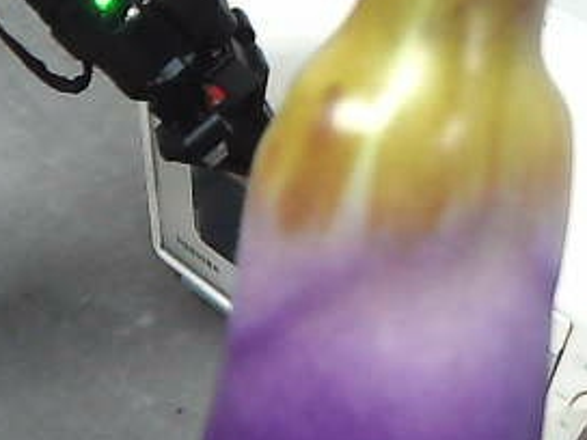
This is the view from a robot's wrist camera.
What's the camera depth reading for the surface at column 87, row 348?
Roughly 64.4 cm.
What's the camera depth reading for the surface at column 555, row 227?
Roughly 9.5 cm.
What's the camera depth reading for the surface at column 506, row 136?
Roughly 9.0 cm.
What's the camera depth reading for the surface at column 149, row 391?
Roughly 62.1 cm.
